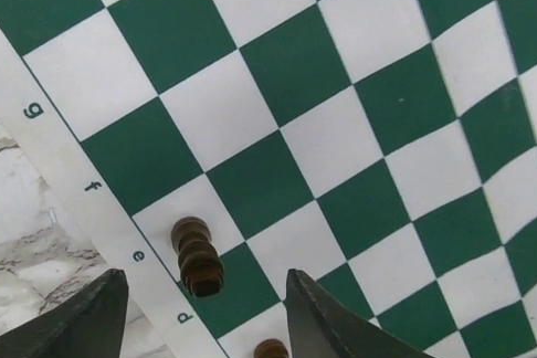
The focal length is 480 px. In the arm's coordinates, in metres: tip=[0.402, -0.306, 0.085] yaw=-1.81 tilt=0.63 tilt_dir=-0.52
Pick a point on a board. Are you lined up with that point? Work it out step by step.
Board: at (362, 102)
Where the gripper would land if lowered vertically: (195, 256)
Gap right in the picture: about 0.081 m
Gap up in the picture: about 0.052 m
Picture right, in the arm's axes = (cos(yaw), sin(yaw)) = (cos(-1.81), sin(-1.81)) = (-0.237, -0.972)
Picture up, in the arm's axes = (-sin(yaw), cos(yaw)) = (0.972, -0.237)
Move = gap right * picture right + gap up * picture up = 0.081 * (-0.237, -0.972) + 0.052 * (0.972, -0.237) = (0.031, -0.091) m
Goal = tip + move = (0.402, -0.306) + (0.031, -0.091) = (0.433, -0.397) m
Distance to move = sqrt(0.031^2 + (-0.091)^2) = 0.096 m
Lined up (within 0.02 m)? 0.096 >= 0.02, so no
